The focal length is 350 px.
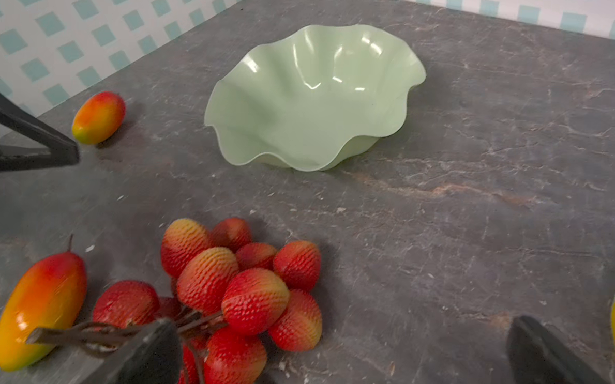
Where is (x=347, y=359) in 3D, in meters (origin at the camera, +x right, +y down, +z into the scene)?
(0.030, 0.106, 0.255)

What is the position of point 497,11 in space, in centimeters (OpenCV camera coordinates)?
(29.9, -26.6, 48.9)

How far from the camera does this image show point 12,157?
0.228m

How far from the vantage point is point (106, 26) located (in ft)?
2.181

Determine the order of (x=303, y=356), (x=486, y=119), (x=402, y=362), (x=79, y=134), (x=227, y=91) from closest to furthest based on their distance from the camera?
(x=402, y=362) → (x=303, y=356) → (x=486, y=119) → (x=227, y=91) → (x=79, y=134)

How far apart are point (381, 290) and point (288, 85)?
0.266 m

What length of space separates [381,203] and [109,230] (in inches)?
11.10

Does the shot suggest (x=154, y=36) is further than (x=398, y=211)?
Yes

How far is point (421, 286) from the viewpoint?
0.880ft

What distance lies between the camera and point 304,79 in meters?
0.437

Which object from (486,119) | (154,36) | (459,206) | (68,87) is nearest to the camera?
(459,206)

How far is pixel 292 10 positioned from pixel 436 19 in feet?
0.905

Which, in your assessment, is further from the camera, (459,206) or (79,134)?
(79,134)

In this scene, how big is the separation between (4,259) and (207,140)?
0.228 metres

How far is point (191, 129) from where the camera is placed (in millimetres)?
469

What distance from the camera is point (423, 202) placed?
12.18 inches

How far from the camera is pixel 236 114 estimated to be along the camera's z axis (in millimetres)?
386

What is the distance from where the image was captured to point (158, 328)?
9.7 cm

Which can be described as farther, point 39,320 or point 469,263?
point 39,320

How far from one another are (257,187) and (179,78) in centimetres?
29.2

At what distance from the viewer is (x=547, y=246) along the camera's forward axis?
25.7cm

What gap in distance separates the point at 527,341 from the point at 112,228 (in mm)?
400

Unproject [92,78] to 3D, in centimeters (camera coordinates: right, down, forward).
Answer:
(-40.7, -20.9, 69.3)
